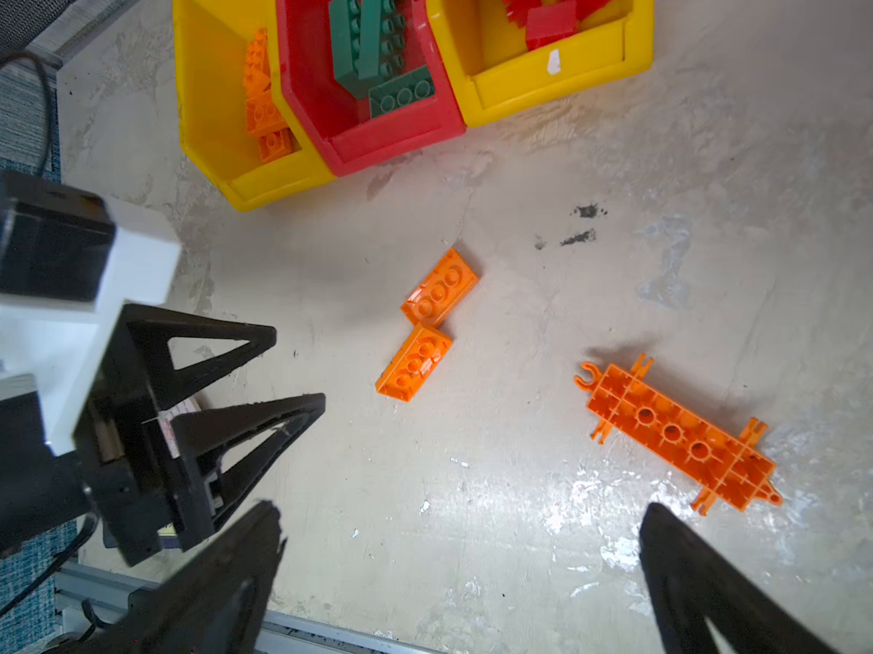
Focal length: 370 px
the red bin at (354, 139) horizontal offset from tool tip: Left by 3.1 inches
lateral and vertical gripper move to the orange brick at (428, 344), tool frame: Left by 0.9 inches, down by 2.2 inches
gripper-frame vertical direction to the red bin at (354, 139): Up
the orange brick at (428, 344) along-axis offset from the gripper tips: 7.4 inches
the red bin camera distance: 11.3 inches
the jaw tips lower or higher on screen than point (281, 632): Higher
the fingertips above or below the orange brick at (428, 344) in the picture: Below
